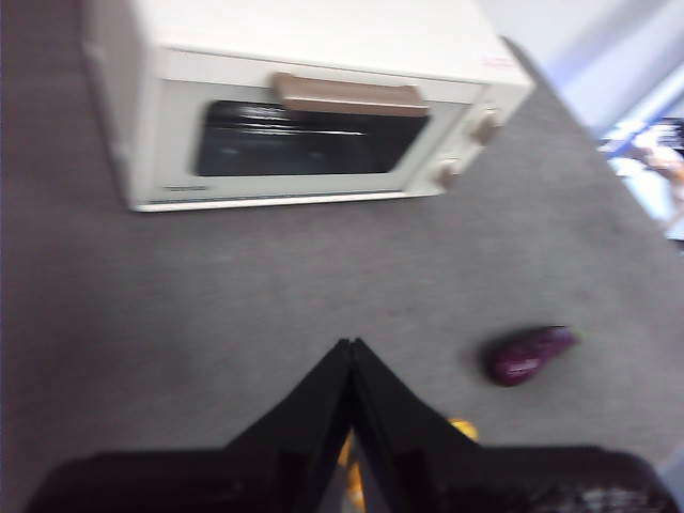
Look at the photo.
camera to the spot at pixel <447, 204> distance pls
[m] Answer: roughly 0.657 m
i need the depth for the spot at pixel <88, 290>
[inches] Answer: roughly 15.9 in
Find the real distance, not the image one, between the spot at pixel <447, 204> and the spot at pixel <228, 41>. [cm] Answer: roughly 40.3 cm
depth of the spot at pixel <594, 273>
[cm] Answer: roughly 70.7 cm
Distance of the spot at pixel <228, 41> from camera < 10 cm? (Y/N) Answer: N
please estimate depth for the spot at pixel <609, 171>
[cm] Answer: roughly 89.7 cm
